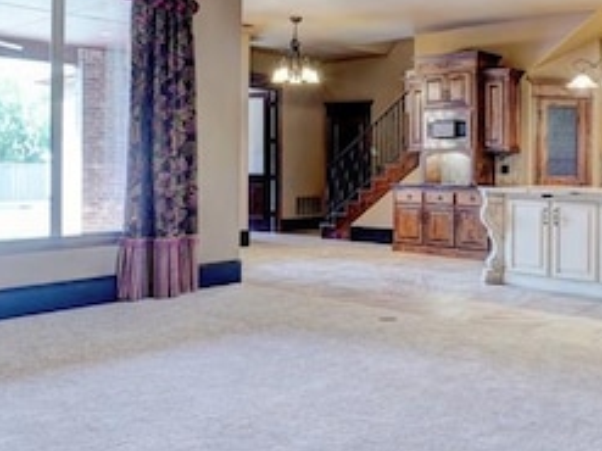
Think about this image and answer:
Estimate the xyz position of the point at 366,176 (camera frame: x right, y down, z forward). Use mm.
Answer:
(1252, -896, 12740)

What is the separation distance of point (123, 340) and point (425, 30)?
21.8 ft

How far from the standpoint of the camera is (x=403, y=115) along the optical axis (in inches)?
475

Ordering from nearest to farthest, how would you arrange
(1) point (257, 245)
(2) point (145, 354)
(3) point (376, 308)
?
(2) point (145, 354)
(3) point (376, 308)
(1) point (257, 245)

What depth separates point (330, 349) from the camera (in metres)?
4.61

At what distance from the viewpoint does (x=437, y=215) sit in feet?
31.5

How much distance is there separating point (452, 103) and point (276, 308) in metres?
4.78

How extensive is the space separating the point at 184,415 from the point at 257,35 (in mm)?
8326

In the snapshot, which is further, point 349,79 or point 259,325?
point 349,79

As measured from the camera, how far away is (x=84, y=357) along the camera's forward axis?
4720 millimetres

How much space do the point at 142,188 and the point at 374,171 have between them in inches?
260

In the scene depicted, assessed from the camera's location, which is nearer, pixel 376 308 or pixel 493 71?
pixel 376 308

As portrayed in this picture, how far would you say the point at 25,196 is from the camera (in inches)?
245

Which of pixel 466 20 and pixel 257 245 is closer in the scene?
pixel 466 20

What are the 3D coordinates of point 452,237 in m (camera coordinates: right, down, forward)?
(2.09, 0.16, 9.44)

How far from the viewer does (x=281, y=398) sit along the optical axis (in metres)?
3.69

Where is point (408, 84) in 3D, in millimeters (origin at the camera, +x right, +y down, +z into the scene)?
(1612, -2090, 10207)

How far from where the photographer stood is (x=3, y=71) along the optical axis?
6119 mm

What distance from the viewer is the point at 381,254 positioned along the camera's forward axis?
966 centimetres

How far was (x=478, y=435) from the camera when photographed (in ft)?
9.96

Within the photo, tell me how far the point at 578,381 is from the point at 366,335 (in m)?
1.64

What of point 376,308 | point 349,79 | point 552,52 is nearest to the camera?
point 376,308

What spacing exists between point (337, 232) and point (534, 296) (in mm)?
5706
